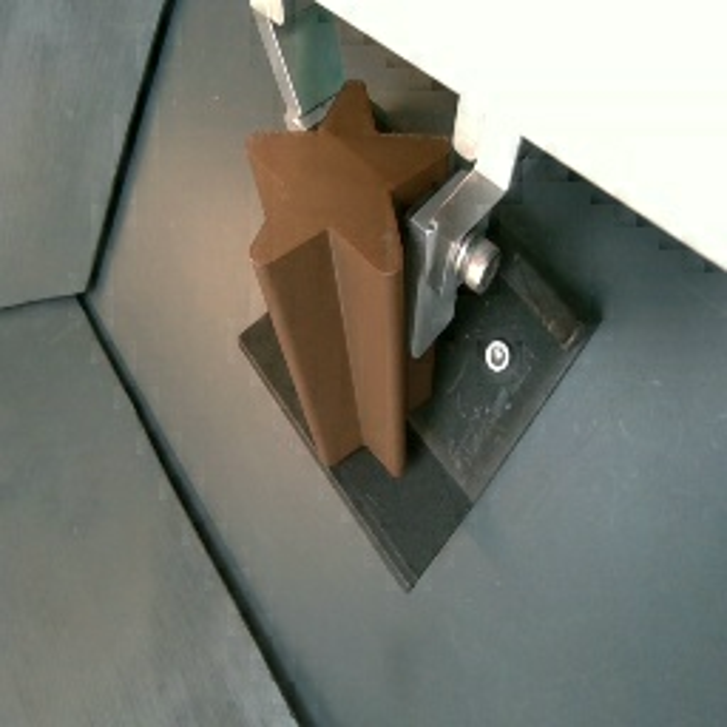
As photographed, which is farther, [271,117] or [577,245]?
[271,117]

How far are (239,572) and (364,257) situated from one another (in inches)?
9.04

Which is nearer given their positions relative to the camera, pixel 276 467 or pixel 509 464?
pixel 509 464

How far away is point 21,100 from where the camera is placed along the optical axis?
0.294 meters

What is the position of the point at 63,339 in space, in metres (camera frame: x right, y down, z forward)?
(-0.232, -0.014, 0.350)

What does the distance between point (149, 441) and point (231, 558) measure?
91 millimetres

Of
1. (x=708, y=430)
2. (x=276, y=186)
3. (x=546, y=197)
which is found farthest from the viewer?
(x=546, y=197)

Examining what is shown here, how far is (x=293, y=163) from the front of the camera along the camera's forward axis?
12.6 centimetres

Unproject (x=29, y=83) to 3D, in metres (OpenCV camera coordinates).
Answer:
(-0.215, -0.139, 0.291)

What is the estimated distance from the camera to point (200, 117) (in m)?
0.279

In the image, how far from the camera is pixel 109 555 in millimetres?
287

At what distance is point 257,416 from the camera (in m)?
0.268

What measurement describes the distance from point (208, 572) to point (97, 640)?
0.230 ft

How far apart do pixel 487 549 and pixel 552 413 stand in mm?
55

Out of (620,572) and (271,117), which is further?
(271,117)

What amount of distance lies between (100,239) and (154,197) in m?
0.066

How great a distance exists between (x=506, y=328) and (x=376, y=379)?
0.236 ft

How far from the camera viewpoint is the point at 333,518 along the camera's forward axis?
24.3 centimetres

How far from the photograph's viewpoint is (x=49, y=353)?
345 millimetres

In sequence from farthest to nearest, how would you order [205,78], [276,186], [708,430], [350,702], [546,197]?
[205,78] > [350,702] > [546,197] > [708,430] > [276,186]

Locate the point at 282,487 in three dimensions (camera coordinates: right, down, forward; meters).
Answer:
(-0.043, 0.055, 0.261)

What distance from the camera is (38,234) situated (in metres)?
0.331

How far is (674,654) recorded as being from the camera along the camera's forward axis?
0.163 meters
